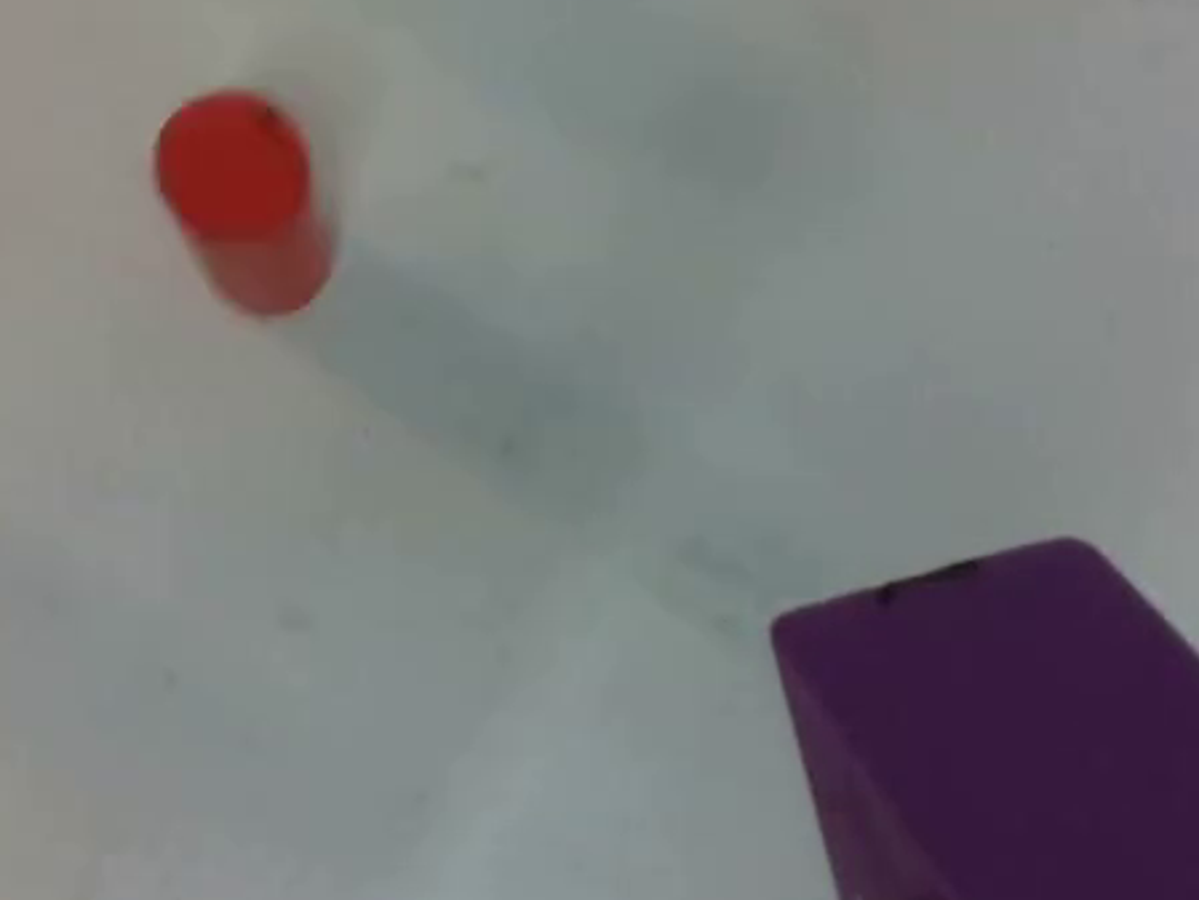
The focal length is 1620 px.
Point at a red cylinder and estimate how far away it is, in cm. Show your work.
Location: (236, 180)
Edge pixels: (187, 239), (312, 166)
Apparent span = sqrt((312 - 187)**2 + (239 - 166)**2) = 145 px
True span ~ 2.8 cm
Distance from the camera = focal length * true span / apparent span = 1620 * 2.8 / 145 = 31.3 cm
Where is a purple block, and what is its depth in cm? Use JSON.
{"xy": [1048, 789], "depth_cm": 11.5}
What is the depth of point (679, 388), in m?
0.373
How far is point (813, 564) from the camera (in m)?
0.371
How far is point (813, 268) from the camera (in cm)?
37.8
